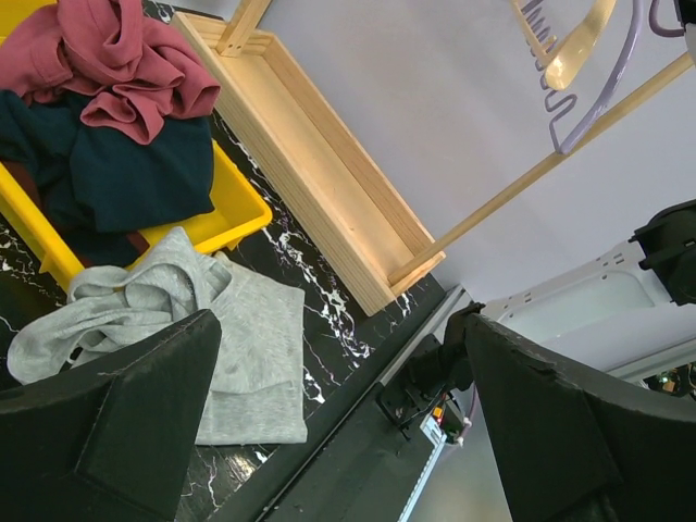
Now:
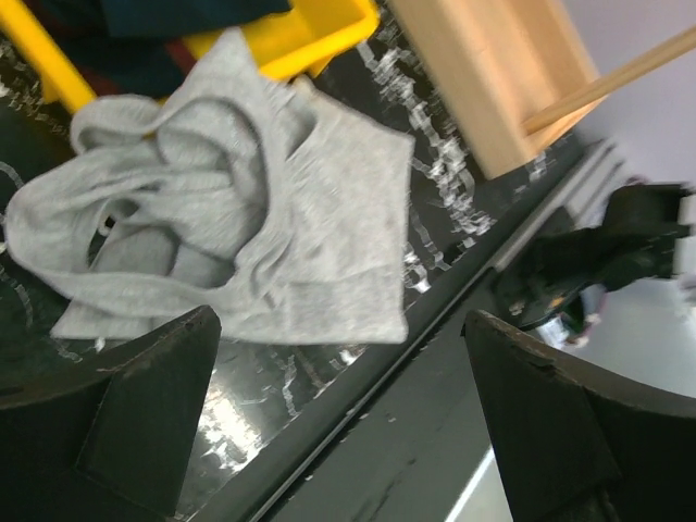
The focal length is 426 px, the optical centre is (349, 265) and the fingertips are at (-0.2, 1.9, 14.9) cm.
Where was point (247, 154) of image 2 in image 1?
[184, 299]
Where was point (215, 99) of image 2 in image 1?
[167, 265]
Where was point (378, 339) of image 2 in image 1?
[285, 439]
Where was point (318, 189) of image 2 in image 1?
[233, 323]
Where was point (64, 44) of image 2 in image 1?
[62, 235]
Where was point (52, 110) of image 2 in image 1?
[40, 278]
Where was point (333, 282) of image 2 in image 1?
[247, 394]
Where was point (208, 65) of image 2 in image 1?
[164, 245]
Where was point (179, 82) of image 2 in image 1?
[135, 257]
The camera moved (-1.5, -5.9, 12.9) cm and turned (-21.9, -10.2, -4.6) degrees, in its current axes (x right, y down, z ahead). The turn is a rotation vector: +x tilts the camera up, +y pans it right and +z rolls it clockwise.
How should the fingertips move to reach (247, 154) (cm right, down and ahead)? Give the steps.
Match in image 1: (184, 299)
Lens distortion: small
With the camera's turn undone = (184, 299) rotated by (21.9, 10.2, 4.6) degrees = (266, 124)
Parallax in y = 124 − 154 = -30 px
Pixels from centre = 124 − 265 = -141 px
Depth = (focal length × move down − pixels from centre × move ahead) / parallax = (426 × (-5.9) − (-141) × 12.9) / (-30) = (-2513.4 − (-1818.9)) / (-30) = -694.5 / (-30) = 23.1 cm
Right of the camera = (x − centre x) × depth / focal length = (247 − 349) × 23.1 / 426 = -5.5 cm
Down from the camera = (y − centre y) × depth / focal length = (154 − 265) × 23.1 / 426 = -6.0 cm
Offset = (right, down, depth) − fingertips = (-5.5, -6.0, 23.1) − (-0.2, 1.9, 14.9) = (-5.3, -7.9, 8.2) cm
Between the fingers? no
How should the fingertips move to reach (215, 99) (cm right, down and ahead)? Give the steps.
Match in image 1: (167, 265)
Lens distortion: small
With the camera's turn undone = (167, 265) rotated by (21.9, 10.2, 4.6) degrees = (248, 86)
Parallax in x = 248 − 215 = 33 px
Pixels from centre = 248 − 349 = -101 px
Depth = (focal length × move right − pixels from centre × move ahead) / parallax = (426 × (-1.5) − (-101) × 12.9) / 33 = (-639 − (-1302.9)) / 33 = 663.9 / 33 = 20.1 cm
Right of the camera = (x − centre x) × depth / focal length = (215 − 349) × 20.1 / 426 = -6.3 cm
Down from the camera = (y − centre y) × depth / focal length = (99 − 265) × 20.1 / 426 = -7.8 cm
Offset = (right, down, depth) − fingertips = (-6.3, -7.8, 20.1) − (-0.2, 1.9, 14.9) = (-6.1, -9.7, 5.2) cm
Between the fingers? no
